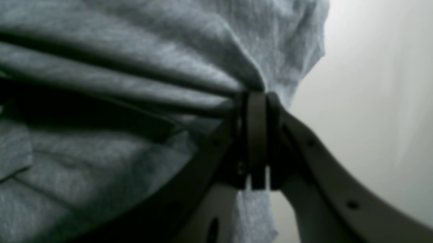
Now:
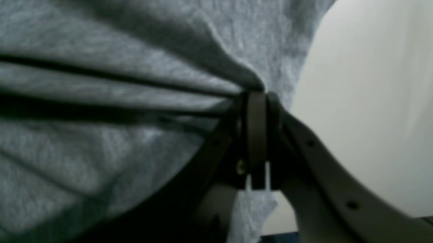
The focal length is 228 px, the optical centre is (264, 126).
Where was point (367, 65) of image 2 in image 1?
[350, 118]
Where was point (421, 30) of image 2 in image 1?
[395, 87]
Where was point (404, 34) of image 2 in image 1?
[380, 91]
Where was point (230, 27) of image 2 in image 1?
hidden
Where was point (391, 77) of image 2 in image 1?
[372, 127]
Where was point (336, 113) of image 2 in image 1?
hidden
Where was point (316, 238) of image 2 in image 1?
on the gripper
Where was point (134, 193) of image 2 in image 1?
hidden
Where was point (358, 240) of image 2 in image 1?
on the gripper
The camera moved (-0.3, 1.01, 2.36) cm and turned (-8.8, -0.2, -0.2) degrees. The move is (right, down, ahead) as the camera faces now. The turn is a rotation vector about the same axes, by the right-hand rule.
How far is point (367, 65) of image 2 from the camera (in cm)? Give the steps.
In image 1: (350, 118)
Lens distortion: small
Without the rotation = (350, 118) rotated by (8.8, 0.2, 0.2) degrees = (353, 83)
Parallax in y = 83 - 65 = 18 px
Pixels from centre = 83 - 126 = -43 px
Depth = (focal length * move down - pixels from centre * move ahead) / parallax = (228 * 1.01 - (-43) * 2.36) / 18 = (230.28 - (-101.48)) / 18 = 331.76 / 18 = 18.4 cm
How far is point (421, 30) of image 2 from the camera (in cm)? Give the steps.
In image 1: (395, 87)
Lens distortion: small
Without the rotation = (395, 87) rotated by (8.8, 0.2, 0.2) degrees = (401, 50)
Parallax in x = 401 - 421 = -20 px
Pixels from centre = 401 - 264 = 137 px
Depth = (focal length * move right - pixels from centre * move ahead) / parallax = (228 * (-0.3) - 137 * 2.36) / (-20) = (-68.4 - 323.32) / (-20) = -391.72 / (-20) = 19.6 cm
